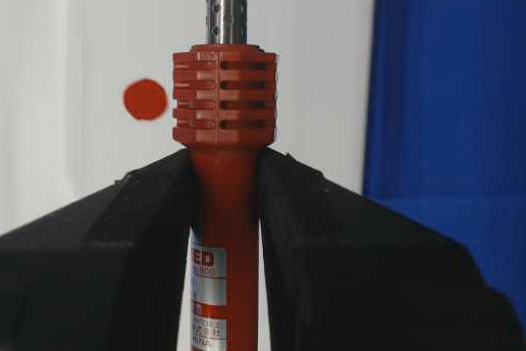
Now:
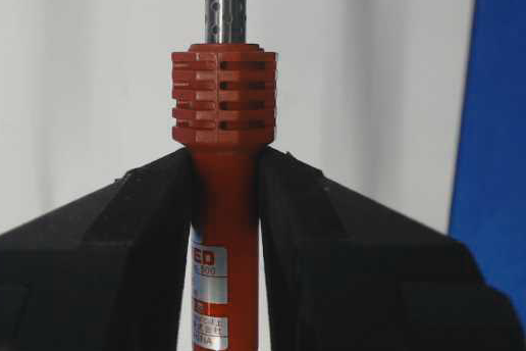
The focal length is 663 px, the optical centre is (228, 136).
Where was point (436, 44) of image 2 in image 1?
hidden
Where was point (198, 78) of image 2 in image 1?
moved
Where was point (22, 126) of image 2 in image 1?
out of view
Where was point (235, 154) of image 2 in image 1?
moved
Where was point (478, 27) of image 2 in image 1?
hidden
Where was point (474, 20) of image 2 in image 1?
hidden
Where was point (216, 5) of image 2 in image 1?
moved
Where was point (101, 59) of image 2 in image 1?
hidden
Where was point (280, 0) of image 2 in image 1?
hidden
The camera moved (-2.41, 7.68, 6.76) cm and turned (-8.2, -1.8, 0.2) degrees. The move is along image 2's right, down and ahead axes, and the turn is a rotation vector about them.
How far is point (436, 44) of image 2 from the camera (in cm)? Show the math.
Match in image 1: hidden, so can't triangulate
Depth ≈ 27.6 cm
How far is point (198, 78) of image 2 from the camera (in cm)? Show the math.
Match in image 1: it moved, so can't triangulate
Depth ≈ 14.9 cm
